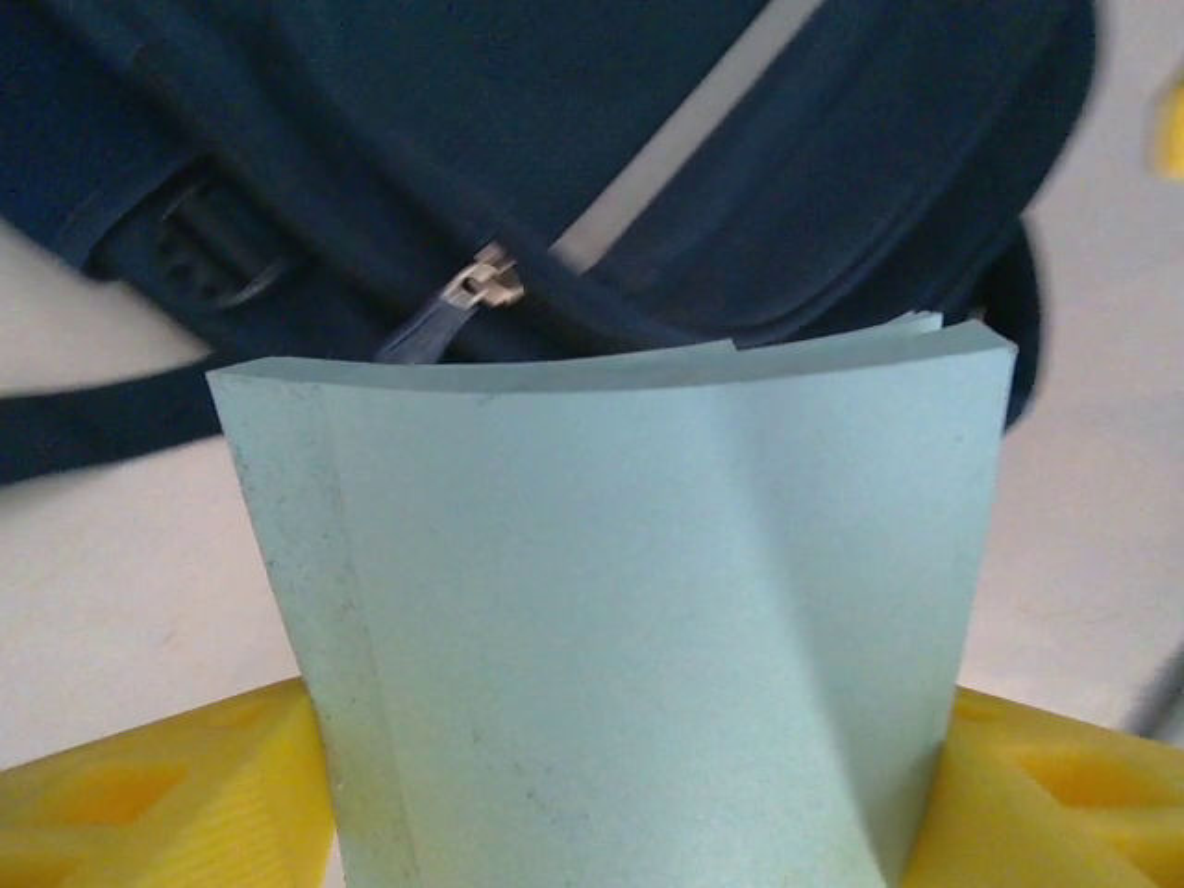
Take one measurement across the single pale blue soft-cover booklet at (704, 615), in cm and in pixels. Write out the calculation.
Real size ≈ 6.7 cm
Edges: (290, 643), (971, 597)
Size in pixels = √((971 - 290)² + (643 - 597)²) = 683 px
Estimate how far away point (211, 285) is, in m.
0.192
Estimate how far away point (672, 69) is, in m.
0.177
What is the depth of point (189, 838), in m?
0.060
